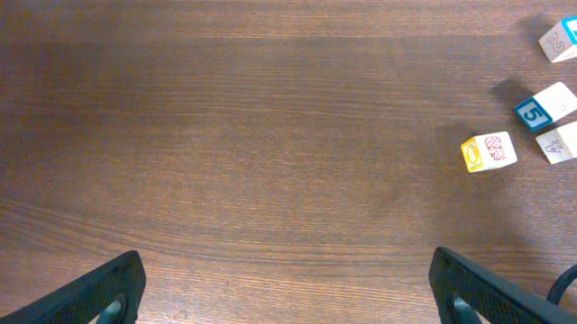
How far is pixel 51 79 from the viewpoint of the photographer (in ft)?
1.270

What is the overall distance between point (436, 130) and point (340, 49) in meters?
0.143

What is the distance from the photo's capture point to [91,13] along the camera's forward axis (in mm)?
407

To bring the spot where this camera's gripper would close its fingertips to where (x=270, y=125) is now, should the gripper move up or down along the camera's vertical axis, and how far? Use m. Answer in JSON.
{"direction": "up", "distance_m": 0.076}

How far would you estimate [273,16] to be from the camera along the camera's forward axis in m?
0.370

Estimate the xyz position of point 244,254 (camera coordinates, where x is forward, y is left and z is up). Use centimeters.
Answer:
(30.3, 4.6, -9.5)

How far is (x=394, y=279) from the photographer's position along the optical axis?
0.280 metres

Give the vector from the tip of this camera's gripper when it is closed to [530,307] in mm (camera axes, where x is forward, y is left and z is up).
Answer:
(-32, -53, 2)

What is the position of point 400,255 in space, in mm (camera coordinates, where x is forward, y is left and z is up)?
(285, -109, -90)

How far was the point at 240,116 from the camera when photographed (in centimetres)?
34.1

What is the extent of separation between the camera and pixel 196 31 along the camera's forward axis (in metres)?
0.378

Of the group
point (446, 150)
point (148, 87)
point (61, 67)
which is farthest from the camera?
point (61, 67)

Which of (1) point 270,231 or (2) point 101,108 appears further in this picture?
(2) point 101,108

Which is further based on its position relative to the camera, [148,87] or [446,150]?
[148,87]

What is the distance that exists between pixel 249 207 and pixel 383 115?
177mm

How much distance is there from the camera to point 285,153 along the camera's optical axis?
324 millimetres

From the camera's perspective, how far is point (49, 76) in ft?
1.278

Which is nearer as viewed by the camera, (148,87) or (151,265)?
(151,265)

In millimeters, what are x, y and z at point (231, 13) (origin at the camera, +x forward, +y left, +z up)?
(379, 76, 196)

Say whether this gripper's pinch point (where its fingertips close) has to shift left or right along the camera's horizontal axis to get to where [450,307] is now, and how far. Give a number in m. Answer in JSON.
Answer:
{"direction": "right", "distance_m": 0.048}

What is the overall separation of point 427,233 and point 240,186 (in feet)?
0.649

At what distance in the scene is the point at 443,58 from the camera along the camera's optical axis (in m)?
0.329

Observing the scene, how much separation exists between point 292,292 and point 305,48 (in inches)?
10.83

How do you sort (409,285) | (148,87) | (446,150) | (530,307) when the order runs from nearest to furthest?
(530,307), (409,285), (446,150), (148,87)

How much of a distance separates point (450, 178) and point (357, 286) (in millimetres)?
144

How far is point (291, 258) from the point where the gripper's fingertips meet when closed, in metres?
0.211
